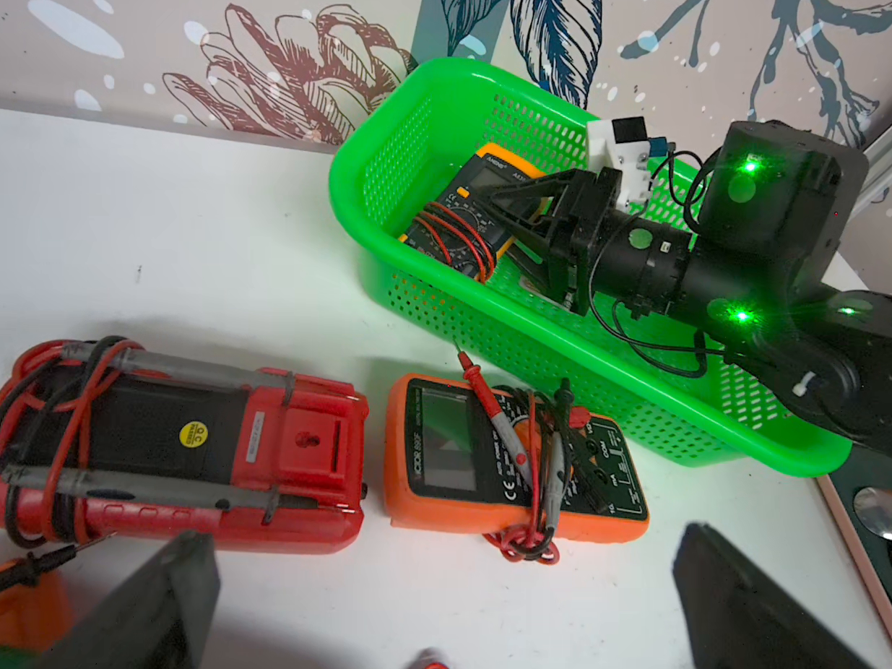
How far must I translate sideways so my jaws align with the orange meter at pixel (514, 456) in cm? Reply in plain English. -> It's 3.8 centimetres right.
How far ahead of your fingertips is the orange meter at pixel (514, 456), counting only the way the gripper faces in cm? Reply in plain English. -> Looks like 14.3 centimetres.
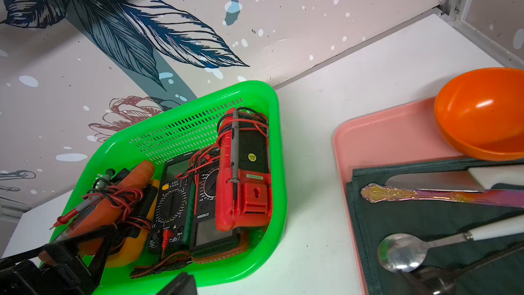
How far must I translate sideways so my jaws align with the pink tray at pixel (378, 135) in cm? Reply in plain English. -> It's 13.1 centimetres right.
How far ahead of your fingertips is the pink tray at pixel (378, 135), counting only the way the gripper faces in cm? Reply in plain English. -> Looks like 24.2 centimetres.
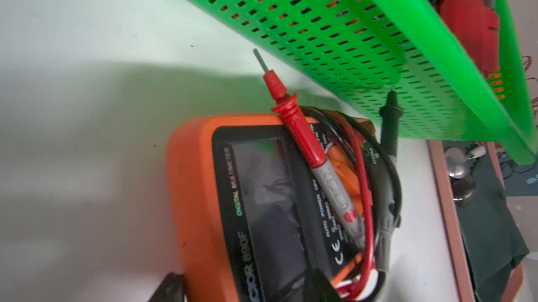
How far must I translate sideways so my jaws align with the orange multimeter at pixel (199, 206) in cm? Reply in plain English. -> It's 1.5 centimetres left.
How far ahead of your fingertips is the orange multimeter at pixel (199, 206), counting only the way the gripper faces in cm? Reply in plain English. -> Looks like 0.5 centimetres.
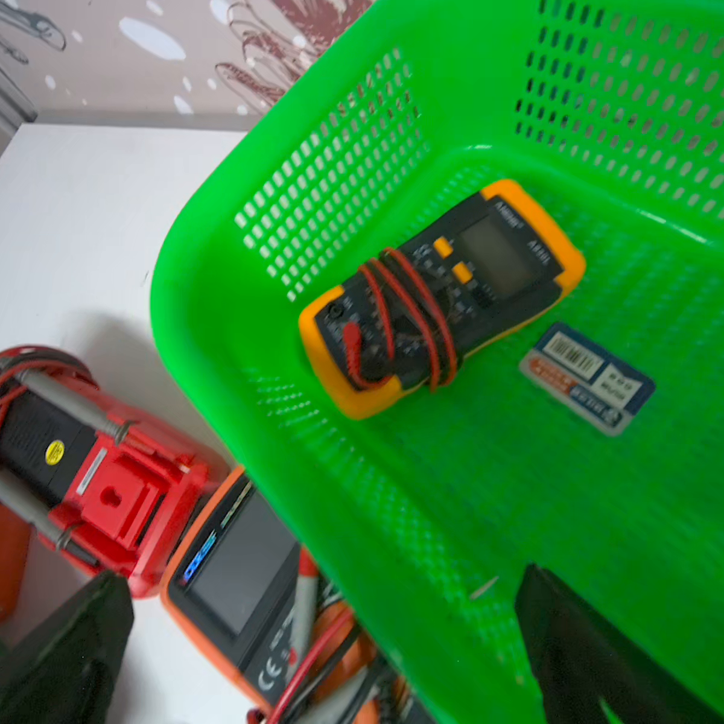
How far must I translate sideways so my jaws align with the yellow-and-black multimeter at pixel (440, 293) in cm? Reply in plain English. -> It's 5.9 centimetres right.
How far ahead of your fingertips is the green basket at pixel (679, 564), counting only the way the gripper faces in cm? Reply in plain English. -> Looks like 6.0 centimetres.
